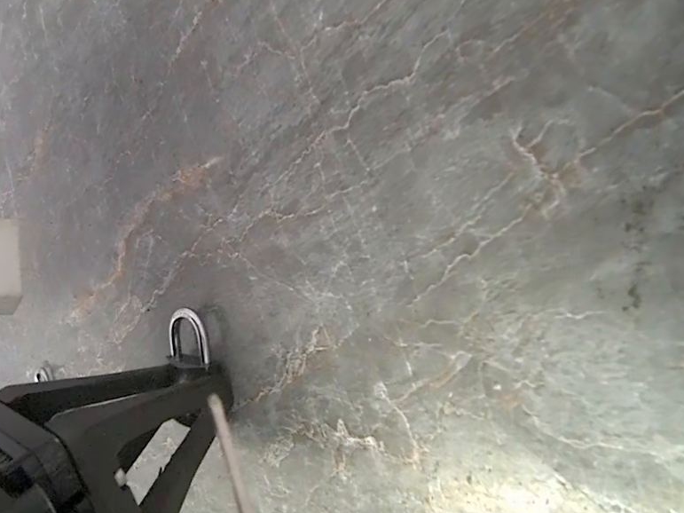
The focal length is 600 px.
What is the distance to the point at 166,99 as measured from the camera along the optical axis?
0.876 ft

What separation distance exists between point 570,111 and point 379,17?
6.5 cm

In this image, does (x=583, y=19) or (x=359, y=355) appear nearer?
(x=583, y=19)

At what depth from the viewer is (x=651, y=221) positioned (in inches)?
5.71

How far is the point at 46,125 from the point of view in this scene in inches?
14.01

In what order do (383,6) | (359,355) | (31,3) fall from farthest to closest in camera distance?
1. (31,3)
2. (359,355)
3. (383,6)

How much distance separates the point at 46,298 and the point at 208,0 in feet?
0.803

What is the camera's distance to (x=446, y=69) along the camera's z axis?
0.175 metres

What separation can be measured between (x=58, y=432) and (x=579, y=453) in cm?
16.1

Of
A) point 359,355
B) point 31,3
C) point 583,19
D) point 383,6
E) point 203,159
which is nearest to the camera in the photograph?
point 583,19

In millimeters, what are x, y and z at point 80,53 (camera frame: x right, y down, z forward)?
(-144, -103, 316)

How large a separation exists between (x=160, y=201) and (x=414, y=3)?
0.505 ft

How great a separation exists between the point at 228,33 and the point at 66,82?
0.150 m

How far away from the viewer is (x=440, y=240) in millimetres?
181

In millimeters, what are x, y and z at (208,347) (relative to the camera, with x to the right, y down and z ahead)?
(-62, 39, 266)

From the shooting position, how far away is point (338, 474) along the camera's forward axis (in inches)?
8.68

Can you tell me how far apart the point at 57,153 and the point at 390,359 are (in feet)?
0.853

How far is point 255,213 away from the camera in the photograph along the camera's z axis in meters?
0.235

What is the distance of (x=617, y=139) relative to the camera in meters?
0.148

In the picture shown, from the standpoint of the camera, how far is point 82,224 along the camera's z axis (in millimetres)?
337

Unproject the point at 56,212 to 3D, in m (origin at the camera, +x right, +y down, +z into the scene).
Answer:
(-0.182, -0.026, 0.361)

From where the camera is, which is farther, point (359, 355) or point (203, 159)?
point (203, 159)
